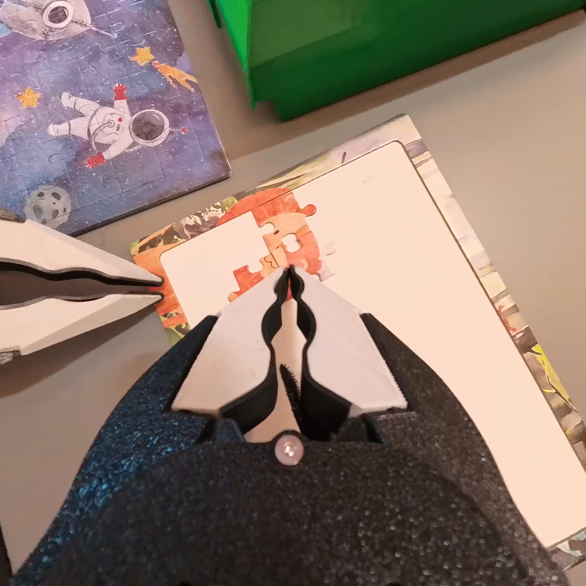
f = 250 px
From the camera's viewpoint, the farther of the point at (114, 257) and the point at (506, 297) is the point at (506, 297).
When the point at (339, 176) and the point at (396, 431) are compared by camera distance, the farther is the point at (339, 176).
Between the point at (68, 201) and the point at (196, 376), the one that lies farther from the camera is the point at (68, 201).
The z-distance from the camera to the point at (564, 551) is 14.9 cm.
